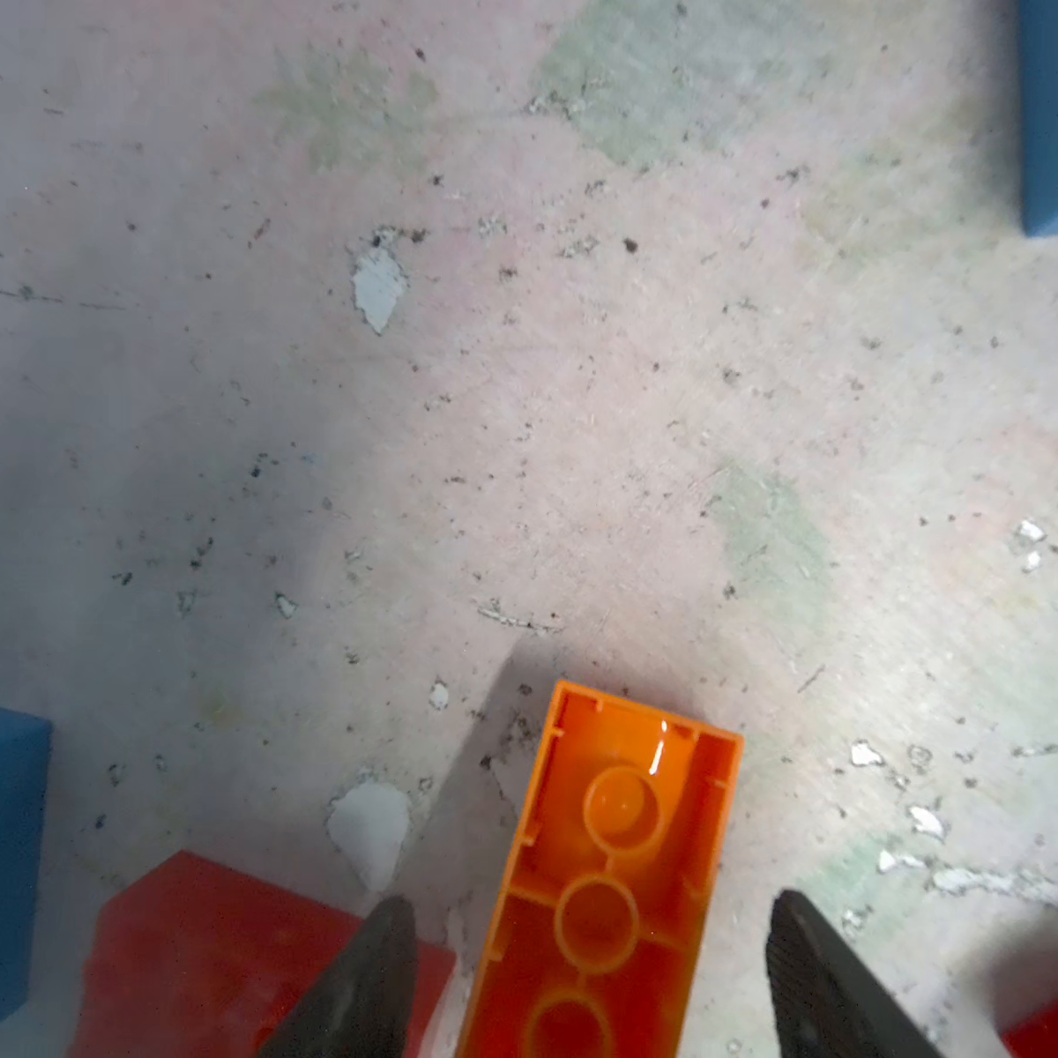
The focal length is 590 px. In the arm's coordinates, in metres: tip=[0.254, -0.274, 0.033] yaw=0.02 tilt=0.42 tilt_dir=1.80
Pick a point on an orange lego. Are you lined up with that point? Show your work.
Orange lego: pixel (584, 979)
Where the gripper would land: (592, 902)
Offset right in the image ≈ 0.000 m
Offset up in the image ≈ -0.008 m
Image right, in the arm's axes = (cos(yaw), sin(yaw)) = (cos(0.02), sin(0.02)) = (1.000, 0.020)
Image up, in the arm's axes = (-sin(yaw), cos(yaw)) = (-0.020, 1.000)
Move = offset right * image right + offset up * image up = 0.000 * (1.000, 0.020) + (-0.008) * (-0.020, 1.000) = (0.000, -0.008) m
Goal = tip + move = (0.254, -0.274) + (0.000, -0.008) = (0.254, -0.282) m
Length of the move = sqrt(0.000^2 + (-0.008)^2) = 0.008 m
Lined up (within 0.02 m)? 0.008 < 0.02, so yes
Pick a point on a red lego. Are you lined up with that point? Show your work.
Red lego: pixel (214, 949)
Where the gripper would land: (592, 902)
Offset right in the image ≈ -0.067 m
Offset up in the image ≈ -0.013 m
Image right, in the arm's axes = (cos(yaw), sin(yaw)) = (cos(0.02), sin(0.02)) = (1.000, 0.020)
Image up, in the arm's axes = (-sin(yaw), cos(yaw)) = (-0.020, 1.000)
Move = offset right * image right + offset up * image up = -0.067 * (1.000, 0.020) + (-0.013) * (-0.020, 1.000) = (-0.067, -0.014) m
Goal = tip + move = (0.254, -0.274) + (-0.067, -0.014) = (0.187, -0.288) m
Length of the move = sqrt((-0.067)^2 + (-0.014)^2) = 0.068 m
Lined up (within 0.02 m)? 0.068 >= 0.02, so no
